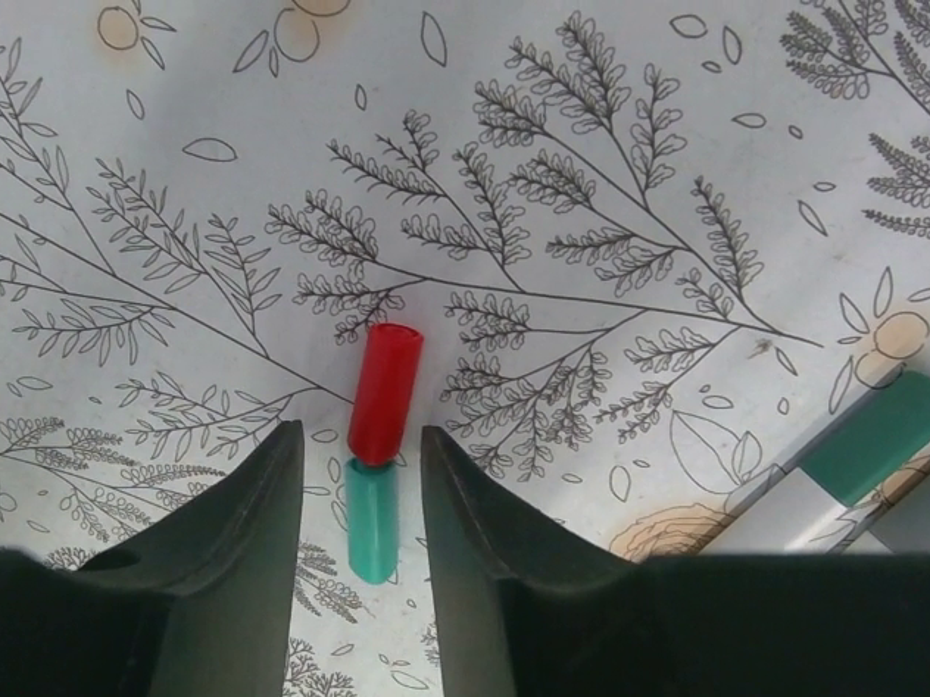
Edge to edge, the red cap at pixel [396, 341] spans 0.012 meters.
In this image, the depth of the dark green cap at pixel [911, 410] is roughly 0.130 meters.
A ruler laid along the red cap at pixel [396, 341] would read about 0.033 meters.
